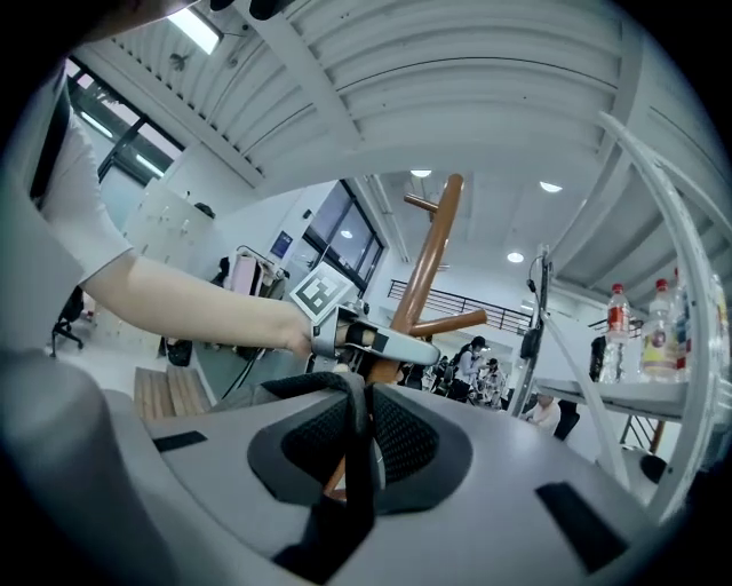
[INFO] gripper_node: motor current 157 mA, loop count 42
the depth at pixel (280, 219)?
2.69 meters from the camera.

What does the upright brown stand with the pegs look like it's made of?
It looks like it is made of wood.

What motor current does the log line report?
157 mA

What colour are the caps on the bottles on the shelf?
The bottle caps are red.

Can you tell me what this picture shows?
It is a fisheye view of a busy indoor workspace, where a person's arm reaches toward a brown wooden stand with a grey handheld device that has a black-and-white square marker on it, and bottles sit on a shelf to the right.

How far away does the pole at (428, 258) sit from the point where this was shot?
Roughly 0.23 meters.

